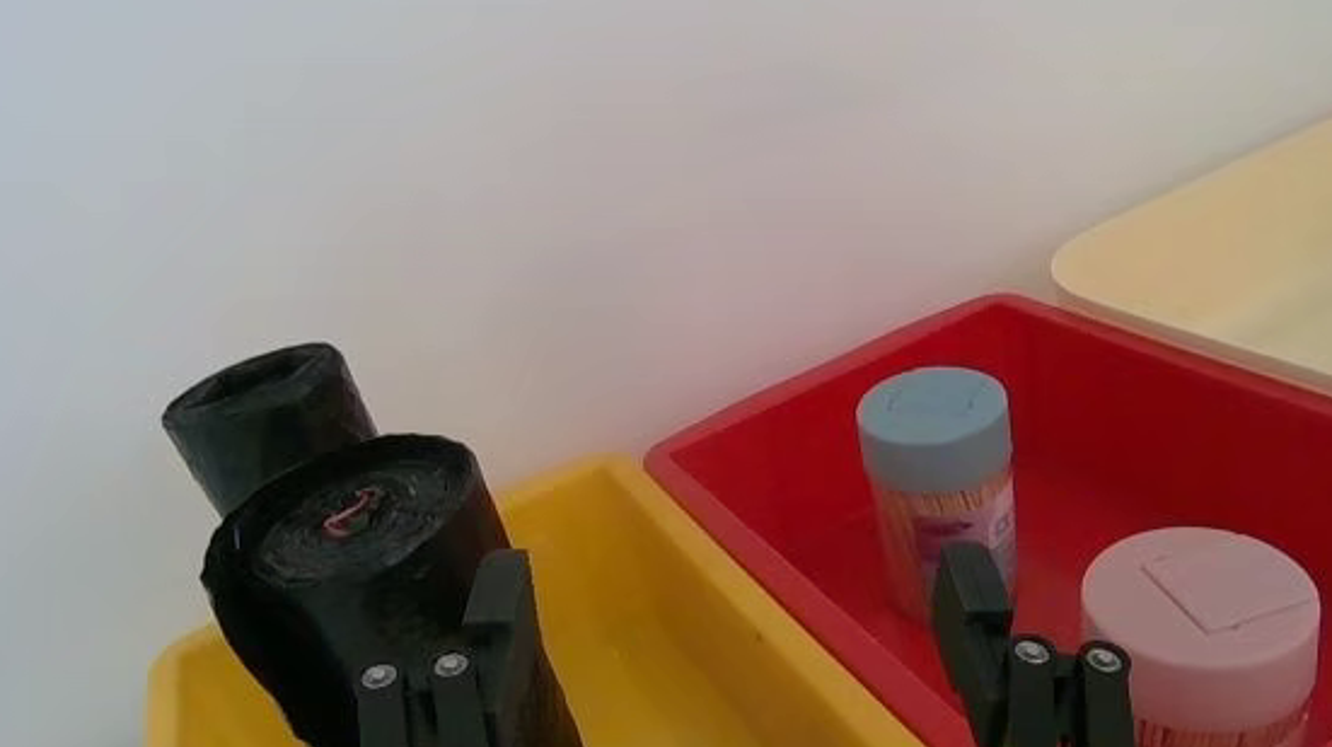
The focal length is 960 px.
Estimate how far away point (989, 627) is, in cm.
15.2
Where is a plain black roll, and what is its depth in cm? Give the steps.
Position in the image: (286, 404)
Edge pixels: (187, 461), (349, 374)
Apparent size = sqrt((349 - 187)**2 + (461 - 374)**2) = 184 px
True size ~ 4.6 cm
Distance from the camera = focal length * true size / apparent size = 960 * 4.6 / 184 = 24.0 cm
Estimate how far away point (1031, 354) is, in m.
0.404
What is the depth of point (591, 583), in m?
0.380
